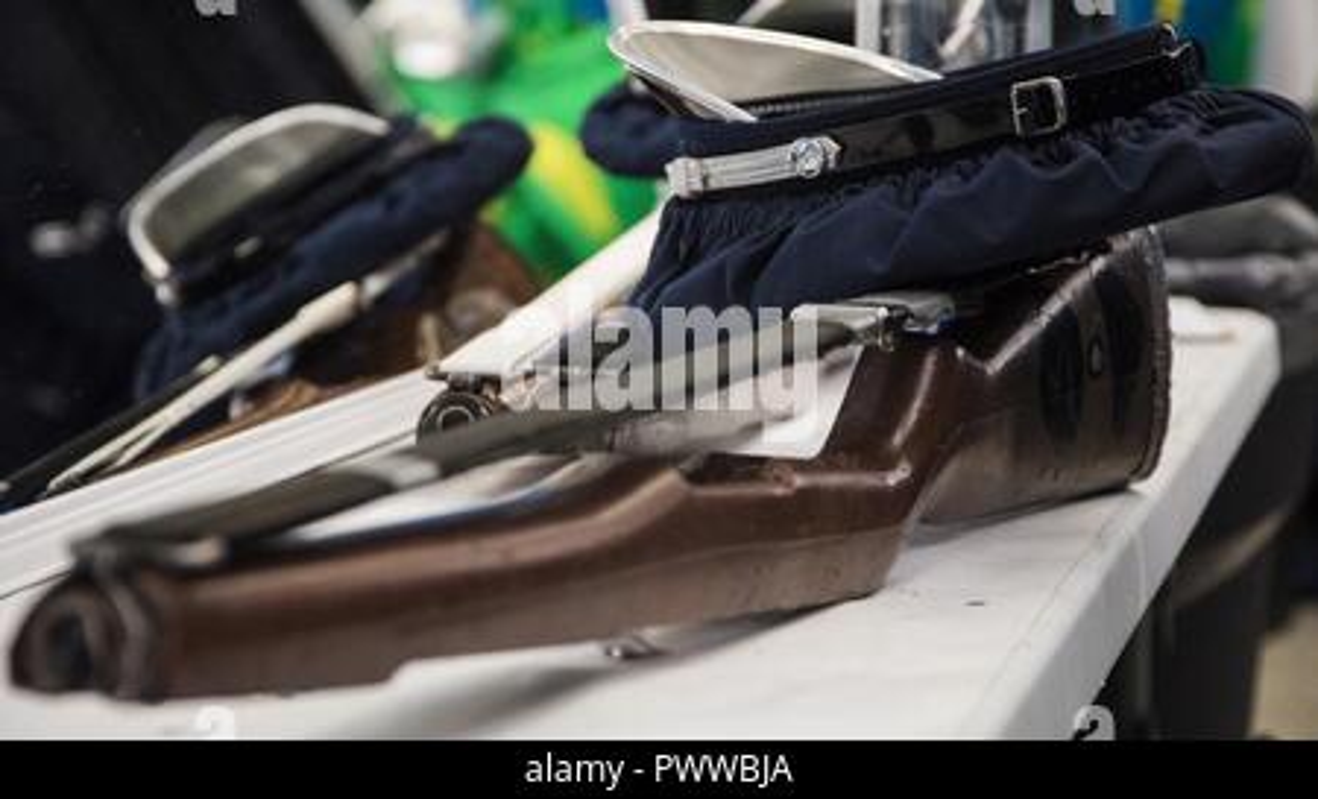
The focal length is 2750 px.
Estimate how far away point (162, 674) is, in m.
0.796
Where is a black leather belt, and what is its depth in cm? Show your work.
Pixel: (956, 121)
Edge pixels: (675, 185), (1202, 68)
Apparent size = sqrt((1202 - 675)**2 + (185 - 68)**2) = 540 px
Physical size ~ 20.0 cm
Distance = focal length * physical size / apparent size = 2750 * 20.0 / 540 = 101.9 cm
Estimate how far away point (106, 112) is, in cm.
138.2
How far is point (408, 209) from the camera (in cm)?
140.0
